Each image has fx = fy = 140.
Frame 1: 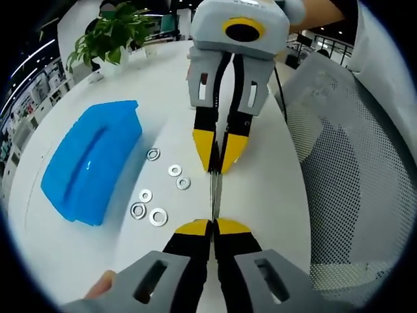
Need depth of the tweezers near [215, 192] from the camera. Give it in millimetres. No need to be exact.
I'd say 142 millimetres.
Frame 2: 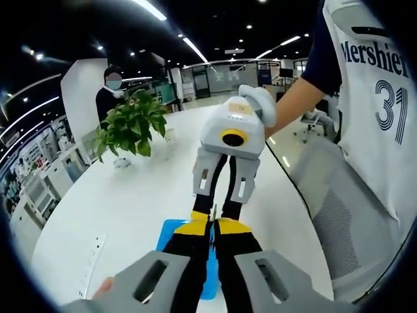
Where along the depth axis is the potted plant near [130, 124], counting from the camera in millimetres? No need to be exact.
447 millimetres from the camera.
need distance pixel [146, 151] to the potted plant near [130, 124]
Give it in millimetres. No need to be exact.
Roughly 135 millimetres.
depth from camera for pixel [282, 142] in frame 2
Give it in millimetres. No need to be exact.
The camera is 2260 millimetres from pixel [282, 142] in frame 2.
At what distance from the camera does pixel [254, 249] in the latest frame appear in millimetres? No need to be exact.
The depth is 61 millimetres.
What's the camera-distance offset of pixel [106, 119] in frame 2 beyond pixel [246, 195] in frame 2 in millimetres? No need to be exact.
by 330 millimetres
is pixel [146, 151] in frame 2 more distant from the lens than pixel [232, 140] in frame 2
Yes.
